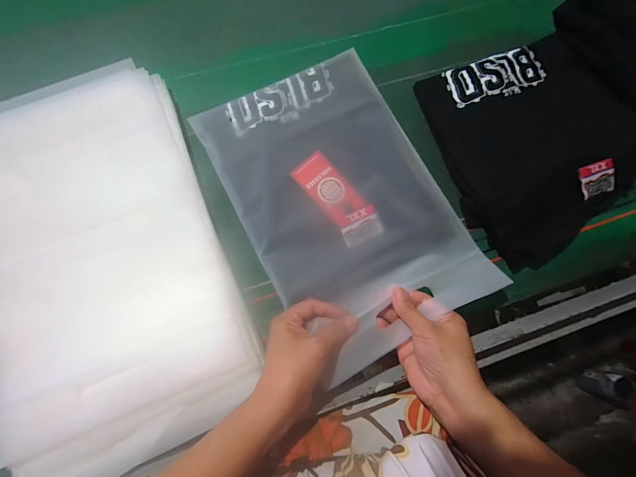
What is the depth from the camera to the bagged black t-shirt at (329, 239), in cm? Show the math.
Opposite edges: (266, 86), (401, 344)
Actual span parallel to the image plane ≈ 35.7 cm
Span in pixels = √((401 − 266)² + (344 − 86)²) = 291 px
Focal length ≈ 280 px
Distance = focal length × actual span / span in pixels = 280 × 35.7 / 291 = 34.4 cm
